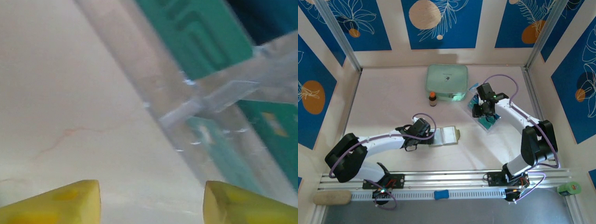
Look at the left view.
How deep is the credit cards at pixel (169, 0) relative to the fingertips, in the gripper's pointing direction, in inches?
The credit cards at pixel (169, 0): 2.0 in.
